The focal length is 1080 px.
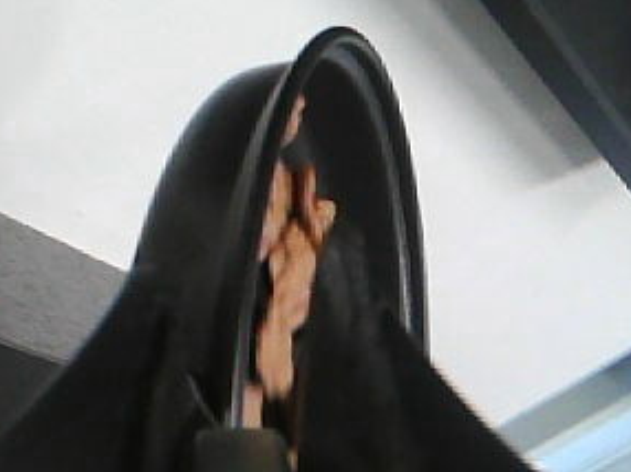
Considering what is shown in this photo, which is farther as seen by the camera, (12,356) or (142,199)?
(142,199)

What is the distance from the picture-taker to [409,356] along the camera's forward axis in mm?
104

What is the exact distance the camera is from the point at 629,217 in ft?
3.084

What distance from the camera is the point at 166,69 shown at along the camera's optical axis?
1.977ft

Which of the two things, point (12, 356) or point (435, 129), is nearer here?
point (12, 356)

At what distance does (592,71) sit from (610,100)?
0.108ft

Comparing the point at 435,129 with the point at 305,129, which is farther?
the point at 435,129

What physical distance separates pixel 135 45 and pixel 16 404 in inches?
7.91

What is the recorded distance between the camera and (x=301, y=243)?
23.6cm

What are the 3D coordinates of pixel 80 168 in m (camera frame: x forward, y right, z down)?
(0.654, -0.143, -0.041)

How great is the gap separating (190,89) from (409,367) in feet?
1.765

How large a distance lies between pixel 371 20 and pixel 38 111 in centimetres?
19.9

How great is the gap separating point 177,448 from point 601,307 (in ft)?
3.327

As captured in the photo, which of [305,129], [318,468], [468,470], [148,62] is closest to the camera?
[468,470]

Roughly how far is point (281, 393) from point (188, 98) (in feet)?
1.438

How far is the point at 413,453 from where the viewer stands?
0.085m

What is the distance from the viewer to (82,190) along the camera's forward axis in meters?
0.673

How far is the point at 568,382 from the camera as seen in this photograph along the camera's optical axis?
1221 millimetres

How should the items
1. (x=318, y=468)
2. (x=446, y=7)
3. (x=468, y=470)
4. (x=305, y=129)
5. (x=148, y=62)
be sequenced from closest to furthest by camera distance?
(x=468, y=470), (x=318, y=468), (x=305, y=129), (x=148, y=62), (x=446, y=7)

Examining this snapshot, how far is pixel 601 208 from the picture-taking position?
912mm

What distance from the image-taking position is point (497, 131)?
30.16 inches

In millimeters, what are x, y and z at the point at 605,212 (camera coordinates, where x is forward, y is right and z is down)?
(918, 241, -21)

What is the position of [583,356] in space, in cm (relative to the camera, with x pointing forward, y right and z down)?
(116.3, 27.7, 12.2)
